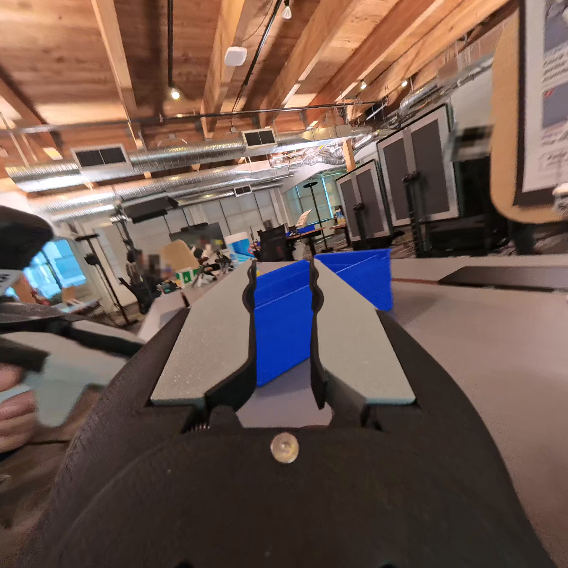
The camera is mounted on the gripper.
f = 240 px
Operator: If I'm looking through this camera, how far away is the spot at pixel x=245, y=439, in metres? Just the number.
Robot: 0.05
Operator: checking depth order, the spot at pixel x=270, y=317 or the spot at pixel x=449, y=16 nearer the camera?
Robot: spot at pixel x=270, y=317
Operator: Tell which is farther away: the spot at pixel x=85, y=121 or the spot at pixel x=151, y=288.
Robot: spot at pixel x=85, y=121
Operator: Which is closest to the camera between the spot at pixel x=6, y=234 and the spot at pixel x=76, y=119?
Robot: spot at pixel x=6, y=234
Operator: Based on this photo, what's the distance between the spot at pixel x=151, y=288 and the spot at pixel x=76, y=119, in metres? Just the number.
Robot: 3.49
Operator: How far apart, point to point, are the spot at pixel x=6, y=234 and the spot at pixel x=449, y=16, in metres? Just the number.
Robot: 5.98
